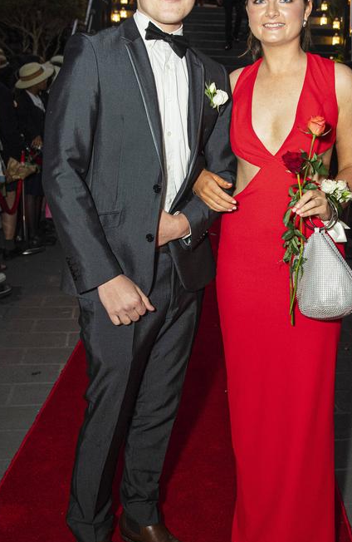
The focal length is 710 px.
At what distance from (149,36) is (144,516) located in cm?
192

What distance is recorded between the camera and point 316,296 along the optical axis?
96.7 inches

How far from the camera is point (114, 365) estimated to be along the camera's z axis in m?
2.62

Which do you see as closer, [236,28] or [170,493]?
[170,493]

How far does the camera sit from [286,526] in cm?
281

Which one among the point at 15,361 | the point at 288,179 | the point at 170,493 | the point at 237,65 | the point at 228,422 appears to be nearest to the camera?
the point at 288,179

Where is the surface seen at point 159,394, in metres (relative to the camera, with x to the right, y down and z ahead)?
(-0.06, 0.49, 2.86)

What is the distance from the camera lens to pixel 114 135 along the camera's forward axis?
245cm

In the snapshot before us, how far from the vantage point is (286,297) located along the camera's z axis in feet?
8.92

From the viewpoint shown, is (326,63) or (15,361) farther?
(15,361)

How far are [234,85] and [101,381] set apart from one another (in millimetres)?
1345

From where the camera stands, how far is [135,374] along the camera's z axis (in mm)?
2692

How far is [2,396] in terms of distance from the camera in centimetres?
457

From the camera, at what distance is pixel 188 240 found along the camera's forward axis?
269 cm

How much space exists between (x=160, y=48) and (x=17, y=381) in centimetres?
286

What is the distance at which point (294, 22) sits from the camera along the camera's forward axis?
269 centimetres

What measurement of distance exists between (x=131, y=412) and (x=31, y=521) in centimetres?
90

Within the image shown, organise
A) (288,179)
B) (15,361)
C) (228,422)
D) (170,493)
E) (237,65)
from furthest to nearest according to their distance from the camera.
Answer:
1. (237,65)
2. (15,361)
3. (228,422)
4. (170,493)
5. (288,179)

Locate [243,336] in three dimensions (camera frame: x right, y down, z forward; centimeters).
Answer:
(27, 26, 282)

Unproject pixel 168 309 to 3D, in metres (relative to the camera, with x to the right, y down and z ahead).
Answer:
(-0.03, 0.15, 2.72)

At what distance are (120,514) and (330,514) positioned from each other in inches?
39.3

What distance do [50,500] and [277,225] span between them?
69.0 inches

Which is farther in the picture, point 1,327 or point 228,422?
point 1,327
